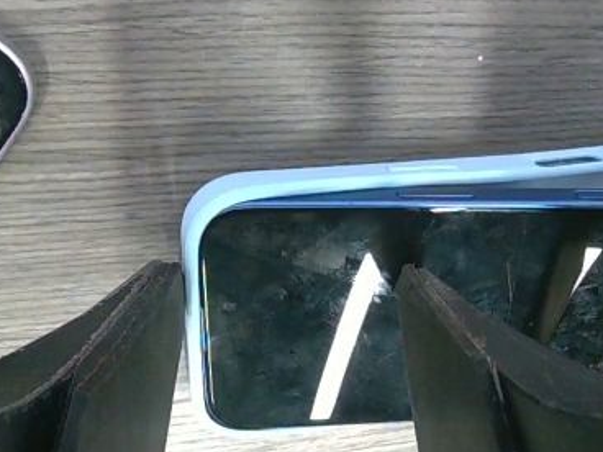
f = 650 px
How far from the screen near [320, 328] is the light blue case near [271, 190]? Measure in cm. 3.8 cm or so.
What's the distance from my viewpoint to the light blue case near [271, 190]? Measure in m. I'd estimate 0.143 m.
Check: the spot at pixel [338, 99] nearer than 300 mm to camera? yes
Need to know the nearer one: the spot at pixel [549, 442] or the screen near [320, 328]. The spot at pixel [549, 442] is closer.
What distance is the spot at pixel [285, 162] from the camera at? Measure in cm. The depth is 15.7 cm.
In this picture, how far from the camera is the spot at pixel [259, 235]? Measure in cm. 14.5 cm from the camera.
